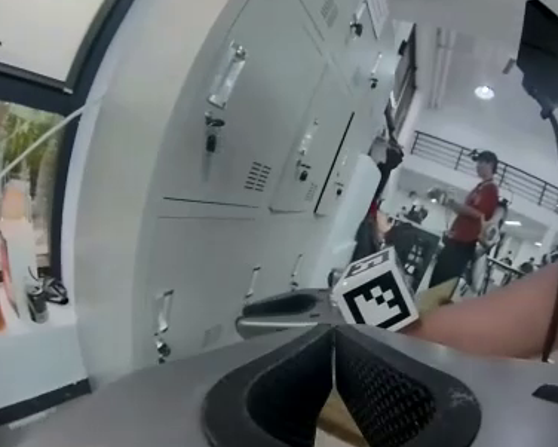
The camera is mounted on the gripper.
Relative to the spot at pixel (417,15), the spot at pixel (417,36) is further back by 83 inches.
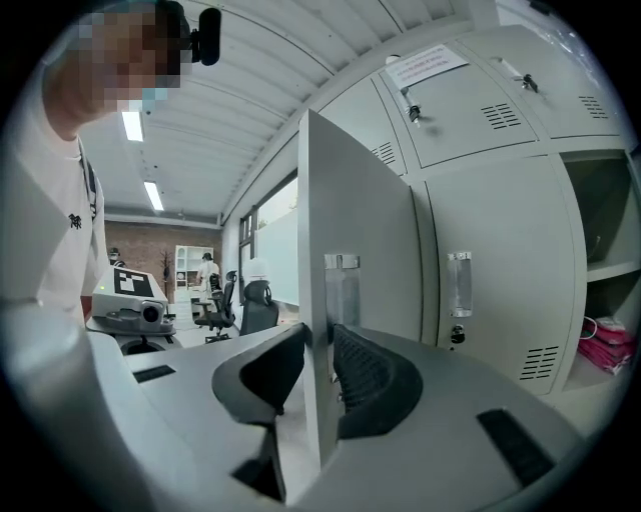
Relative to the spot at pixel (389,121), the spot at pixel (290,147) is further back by 51 inches.
